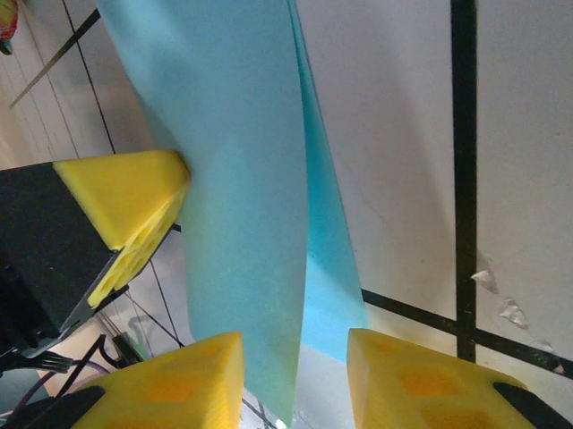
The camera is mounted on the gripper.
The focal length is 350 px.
Input: Guess how far the surface at (402, 278) is from the lens. [inches] Roughly is fine. Digits only.
Output: 3
Input: Check which of the surface at (160, 145) and the surface at (356, 185) is farther from the camera.
Output: surface at (160, 145)
Input: Tell me the distance between the camera and the surface at (277, 103). [inches] Roughly is fine. Digits only.
Output: 4
Input: Measure the straight-line distance from the surface at (540, 352) to the surface at (356, 185). [inches] Roughly is fine. Digits only.
Output: 2
